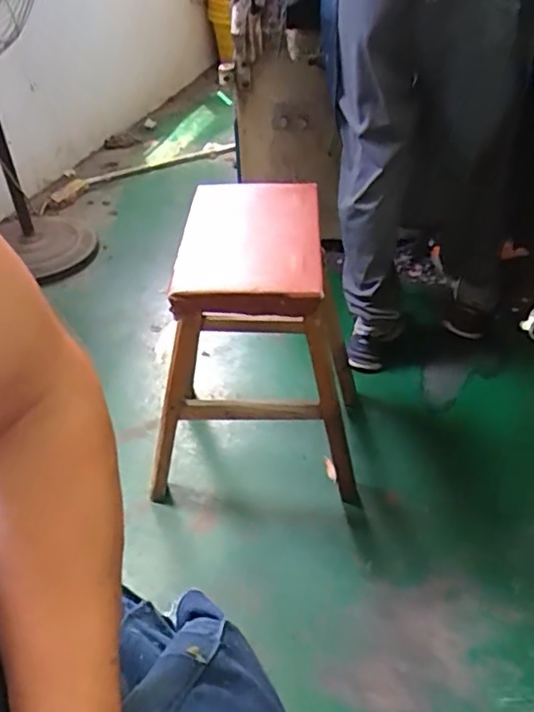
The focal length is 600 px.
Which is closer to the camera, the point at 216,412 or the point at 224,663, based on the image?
the point at 224,663

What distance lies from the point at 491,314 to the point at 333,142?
60.2 centimetres

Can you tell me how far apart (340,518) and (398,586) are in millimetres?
148

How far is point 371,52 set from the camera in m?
1.219

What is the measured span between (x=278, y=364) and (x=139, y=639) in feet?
3.238

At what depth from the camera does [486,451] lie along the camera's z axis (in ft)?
3.912

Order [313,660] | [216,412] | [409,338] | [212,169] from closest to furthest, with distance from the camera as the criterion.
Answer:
[313,660] < [216,412] < [409,338] < [212,169]

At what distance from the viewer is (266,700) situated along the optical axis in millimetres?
425

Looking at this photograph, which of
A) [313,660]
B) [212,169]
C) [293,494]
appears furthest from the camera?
[212,169]

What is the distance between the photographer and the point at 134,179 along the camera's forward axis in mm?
2247

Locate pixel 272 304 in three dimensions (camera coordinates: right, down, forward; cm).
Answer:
(0.8, -7.4, 85.6)

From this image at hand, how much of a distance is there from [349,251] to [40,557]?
3.649ft

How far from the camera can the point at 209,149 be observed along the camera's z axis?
7.780ft

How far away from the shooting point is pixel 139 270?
189.2 centimetres

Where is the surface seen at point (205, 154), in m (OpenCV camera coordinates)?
(-0.245, -0.803, 2.382)

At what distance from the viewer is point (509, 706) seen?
0.859 meters

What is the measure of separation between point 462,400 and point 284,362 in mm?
405

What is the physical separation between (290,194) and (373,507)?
1.971 ft

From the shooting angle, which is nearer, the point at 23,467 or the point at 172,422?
the point at 23,467

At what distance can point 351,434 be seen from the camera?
1279 mm

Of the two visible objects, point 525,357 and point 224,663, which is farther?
point 525,357

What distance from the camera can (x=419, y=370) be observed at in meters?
1.350

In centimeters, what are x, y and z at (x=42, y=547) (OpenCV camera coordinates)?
(-12.2, 10.4, 32.2)
